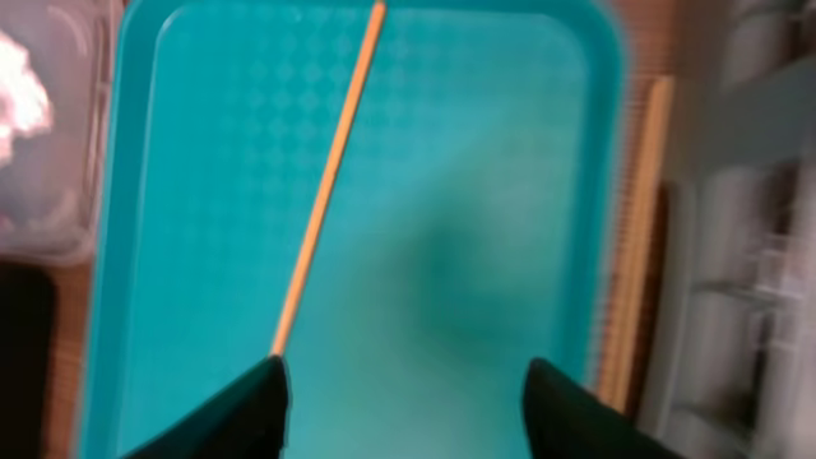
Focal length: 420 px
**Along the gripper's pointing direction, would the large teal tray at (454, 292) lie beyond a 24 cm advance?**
No.

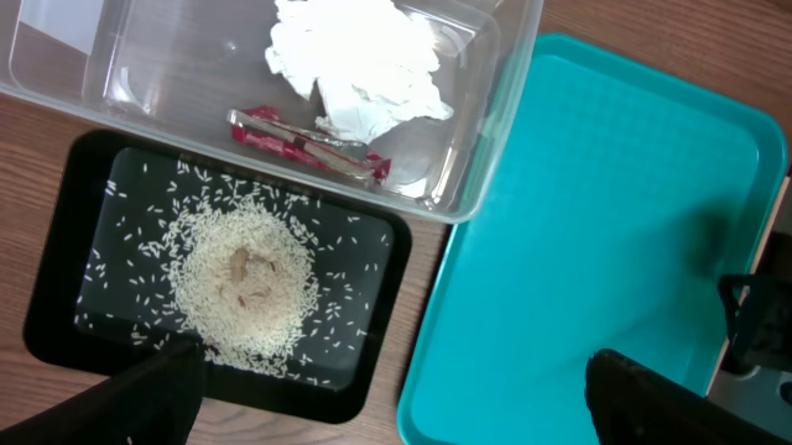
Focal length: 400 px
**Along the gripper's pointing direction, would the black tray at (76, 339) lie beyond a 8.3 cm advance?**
Yes.

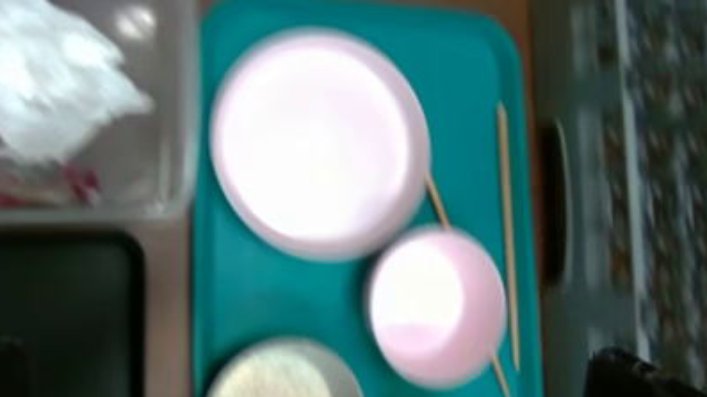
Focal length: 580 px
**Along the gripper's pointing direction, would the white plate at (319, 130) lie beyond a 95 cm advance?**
No.

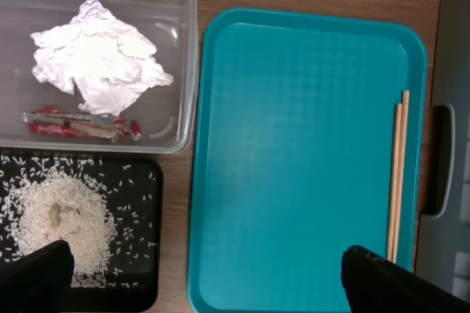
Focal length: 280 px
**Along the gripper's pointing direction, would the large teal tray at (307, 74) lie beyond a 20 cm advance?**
Yes.

